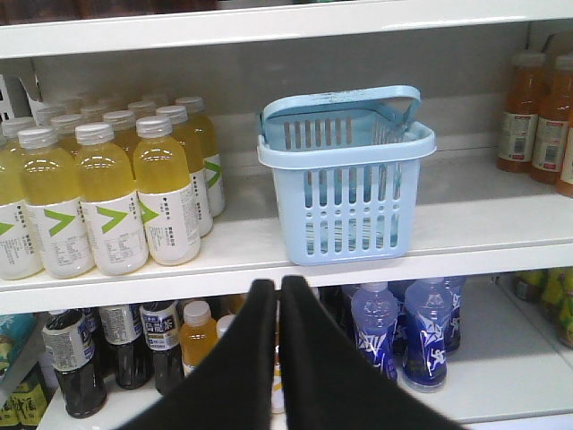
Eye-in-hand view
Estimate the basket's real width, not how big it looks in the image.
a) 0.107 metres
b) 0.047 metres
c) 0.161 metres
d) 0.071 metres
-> c) 0.161 metres
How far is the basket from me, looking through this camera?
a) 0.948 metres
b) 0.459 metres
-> b) 0.459 metres
